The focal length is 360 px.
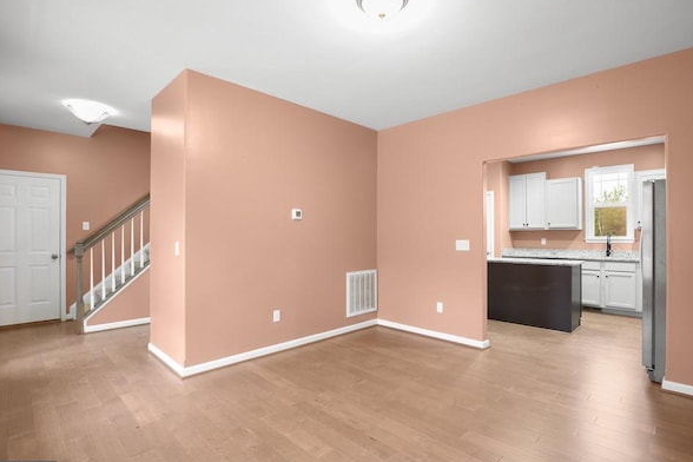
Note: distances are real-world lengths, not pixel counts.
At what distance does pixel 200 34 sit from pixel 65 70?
1601 millimetres

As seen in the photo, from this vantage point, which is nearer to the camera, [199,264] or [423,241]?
[199,264]

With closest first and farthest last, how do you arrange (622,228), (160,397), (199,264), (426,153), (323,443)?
1. (323,443)
2. (160,397)
3. (199,264)
4. (426,153)
5. (622,228)

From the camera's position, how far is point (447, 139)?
432 cm

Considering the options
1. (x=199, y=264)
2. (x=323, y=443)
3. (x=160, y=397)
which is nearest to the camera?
(x=323, y=443)

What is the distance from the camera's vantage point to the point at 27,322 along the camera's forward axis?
5.05 metres

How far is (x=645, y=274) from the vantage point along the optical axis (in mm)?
3130

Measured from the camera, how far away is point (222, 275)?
347 cm

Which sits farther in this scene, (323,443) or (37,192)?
(37,192)

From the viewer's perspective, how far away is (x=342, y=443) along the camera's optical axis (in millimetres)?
2188

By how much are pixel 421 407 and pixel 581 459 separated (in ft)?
3.30

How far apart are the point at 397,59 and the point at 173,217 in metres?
2.50

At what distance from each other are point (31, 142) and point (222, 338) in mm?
4238

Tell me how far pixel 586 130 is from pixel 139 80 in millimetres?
4242

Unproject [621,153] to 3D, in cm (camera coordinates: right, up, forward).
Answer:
(455, 127, 587)

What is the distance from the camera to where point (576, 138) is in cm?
333

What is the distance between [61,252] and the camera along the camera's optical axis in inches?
208

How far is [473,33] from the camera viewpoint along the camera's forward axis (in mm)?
2652

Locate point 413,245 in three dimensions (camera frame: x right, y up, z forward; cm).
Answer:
(88, -20, 469)

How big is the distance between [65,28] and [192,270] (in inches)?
80.0

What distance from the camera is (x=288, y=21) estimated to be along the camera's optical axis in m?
2.54

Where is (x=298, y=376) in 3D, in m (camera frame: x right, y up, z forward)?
(-0.43, -1.32, 3.23)
